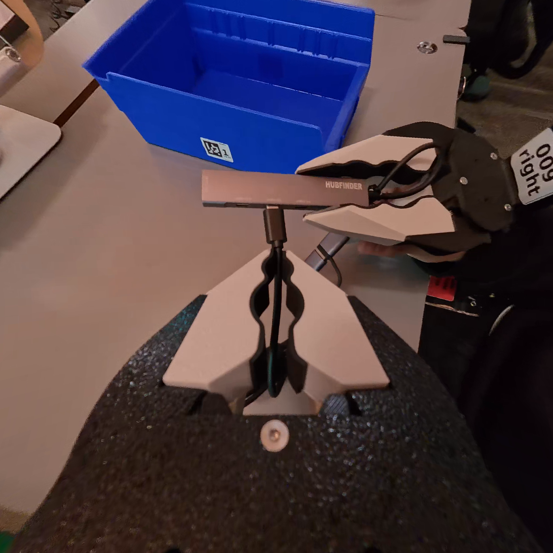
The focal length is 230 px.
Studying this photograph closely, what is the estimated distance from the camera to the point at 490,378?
0.265m

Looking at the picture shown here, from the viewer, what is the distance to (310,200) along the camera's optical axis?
143 mm

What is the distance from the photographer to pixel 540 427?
0.206 m

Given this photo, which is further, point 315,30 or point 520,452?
point 315,30

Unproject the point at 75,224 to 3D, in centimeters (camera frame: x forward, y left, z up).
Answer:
(30.9, 26.7, 6.9)

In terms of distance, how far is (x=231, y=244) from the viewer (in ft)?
0.967

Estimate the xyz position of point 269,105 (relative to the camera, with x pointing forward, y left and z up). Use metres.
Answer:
(0.376, 0.012, 0.277)

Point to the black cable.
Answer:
(274, 314)

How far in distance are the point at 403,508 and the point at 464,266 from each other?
304 millimetres

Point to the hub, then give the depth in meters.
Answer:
[284,191], 0.140 meters

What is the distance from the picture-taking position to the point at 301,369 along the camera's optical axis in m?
0.070

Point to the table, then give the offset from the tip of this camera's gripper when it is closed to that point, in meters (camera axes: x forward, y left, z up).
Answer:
[104, 254], offset (0.141, 0.217, 0.013)

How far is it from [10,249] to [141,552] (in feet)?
1.377

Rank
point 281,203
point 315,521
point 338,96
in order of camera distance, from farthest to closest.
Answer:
point 338,96 → point 281,203 → point 315,521

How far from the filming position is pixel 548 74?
149.4cm

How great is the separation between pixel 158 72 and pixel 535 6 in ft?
4.172

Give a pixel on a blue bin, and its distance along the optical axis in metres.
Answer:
[239,90], 0.389 metres

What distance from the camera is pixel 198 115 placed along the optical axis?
260mm

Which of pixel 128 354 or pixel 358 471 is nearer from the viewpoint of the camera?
pixel 358 471

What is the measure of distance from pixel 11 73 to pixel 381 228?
43.8 cm

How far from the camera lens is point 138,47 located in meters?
0.301
